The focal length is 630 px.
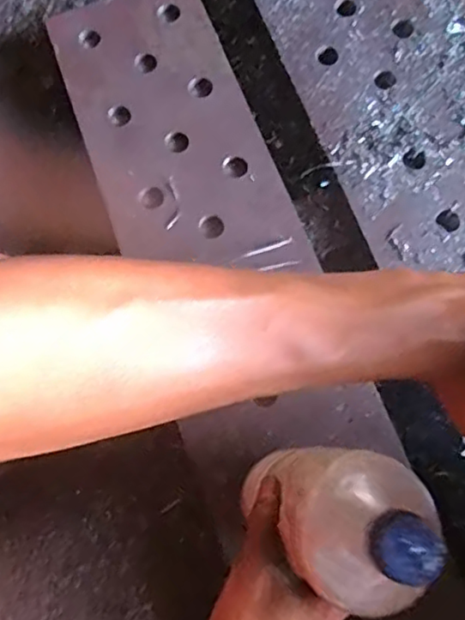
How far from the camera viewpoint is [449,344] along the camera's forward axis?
0.27 meters

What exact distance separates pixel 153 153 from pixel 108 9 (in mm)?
197

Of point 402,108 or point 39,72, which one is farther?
point 39,72

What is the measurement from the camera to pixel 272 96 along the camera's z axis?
0.79 metres

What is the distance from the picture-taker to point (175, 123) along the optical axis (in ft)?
2.29

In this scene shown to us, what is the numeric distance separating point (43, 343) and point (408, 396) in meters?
0.55

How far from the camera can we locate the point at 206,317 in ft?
0.75

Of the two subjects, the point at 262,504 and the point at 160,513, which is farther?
the point at 160,513

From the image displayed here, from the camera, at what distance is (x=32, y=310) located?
0.19m

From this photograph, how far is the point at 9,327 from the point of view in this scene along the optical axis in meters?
0.19

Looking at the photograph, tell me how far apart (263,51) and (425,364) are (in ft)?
2.08

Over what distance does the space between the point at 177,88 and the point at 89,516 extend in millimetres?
483

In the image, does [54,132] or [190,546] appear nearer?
[190,546]

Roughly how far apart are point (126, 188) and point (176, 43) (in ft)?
0.62

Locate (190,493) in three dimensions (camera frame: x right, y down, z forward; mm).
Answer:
(-45, 192, 676)

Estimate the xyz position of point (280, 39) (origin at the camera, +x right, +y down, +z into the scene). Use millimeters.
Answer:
(56, -321, 718)

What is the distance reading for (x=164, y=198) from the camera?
0.68m

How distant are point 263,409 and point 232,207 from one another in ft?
0.71

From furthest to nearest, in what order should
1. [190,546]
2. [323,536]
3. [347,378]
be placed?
[190,546], [323,536], [347,378]

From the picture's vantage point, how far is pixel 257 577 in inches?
17.41

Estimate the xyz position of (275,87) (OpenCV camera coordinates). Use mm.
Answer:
(55, -285, 784)

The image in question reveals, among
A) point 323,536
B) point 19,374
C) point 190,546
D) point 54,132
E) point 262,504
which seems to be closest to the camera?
point 19,374

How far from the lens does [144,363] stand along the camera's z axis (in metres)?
0.21
